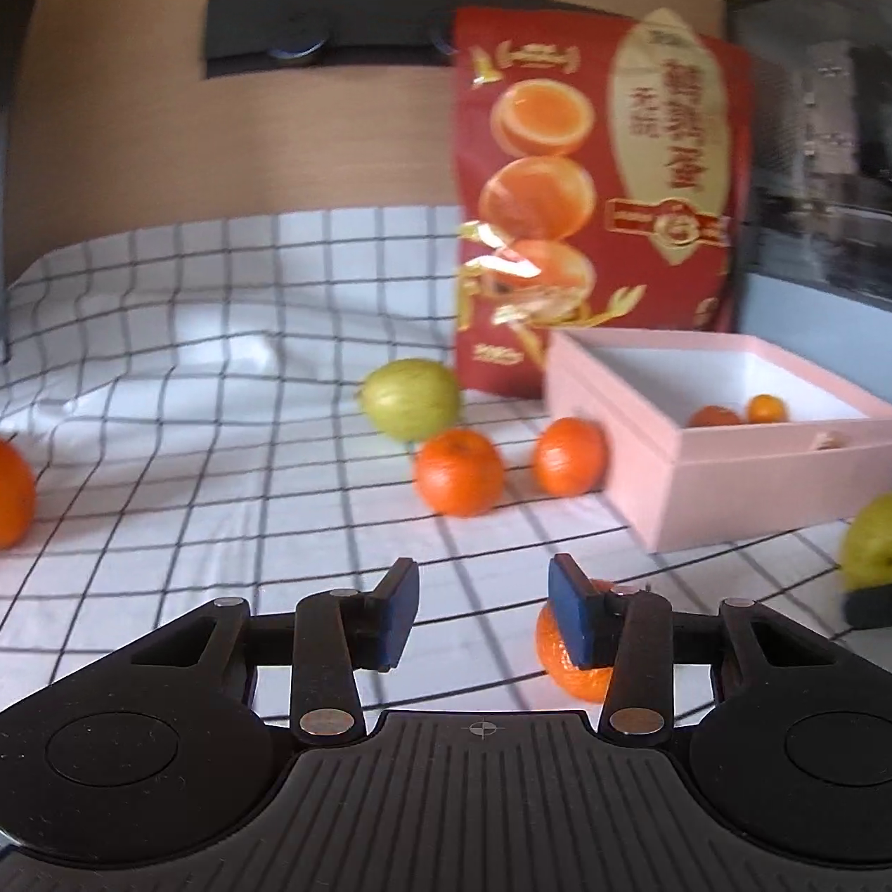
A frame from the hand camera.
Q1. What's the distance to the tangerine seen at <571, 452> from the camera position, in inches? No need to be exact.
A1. 11 inches from the camera.

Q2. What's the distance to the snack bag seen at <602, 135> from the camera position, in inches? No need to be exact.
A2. 14 inches from the camera.

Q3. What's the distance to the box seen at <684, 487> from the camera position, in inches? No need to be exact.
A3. 9 inches from the camera.

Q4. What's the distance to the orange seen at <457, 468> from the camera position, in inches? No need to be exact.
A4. 10 inches from the camera.

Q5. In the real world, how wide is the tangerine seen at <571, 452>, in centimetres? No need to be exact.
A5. Close to 4 centimetres.

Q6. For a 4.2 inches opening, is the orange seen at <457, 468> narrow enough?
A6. Yes.

